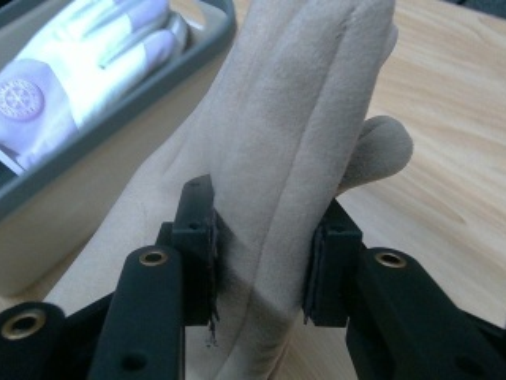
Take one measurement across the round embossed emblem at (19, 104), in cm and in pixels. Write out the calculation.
True size ≈ 2.8 cm
Endpoints: (19, 79), (19, 119)
Apparent size = 119 - 79 = 40 px
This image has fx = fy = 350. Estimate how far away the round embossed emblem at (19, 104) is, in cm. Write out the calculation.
Depth = focal length · true size / apparent size = 350 · 2.8 / 40 = 24.5 cm
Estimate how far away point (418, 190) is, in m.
0.228
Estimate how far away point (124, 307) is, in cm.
5.7
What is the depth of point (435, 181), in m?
0.229
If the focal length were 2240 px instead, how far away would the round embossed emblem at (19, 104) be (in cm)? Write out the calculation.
Depth = focal length · true size / apparent size = 2240 · 2.8 / 40 = 156.8 cm
